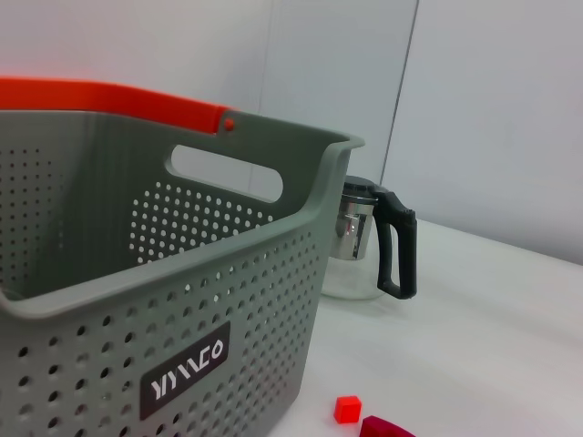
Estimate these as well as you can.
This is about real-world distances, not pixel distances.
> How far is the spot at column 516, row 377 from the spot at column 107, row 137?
roughly 407 millimetres
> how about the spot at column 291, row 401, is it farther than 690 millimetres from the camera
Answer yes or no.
no
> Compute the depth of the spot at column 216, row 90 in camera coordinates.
roughly 587 millimetres
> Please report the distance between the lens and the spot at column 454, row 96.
roughly 907 millimetres
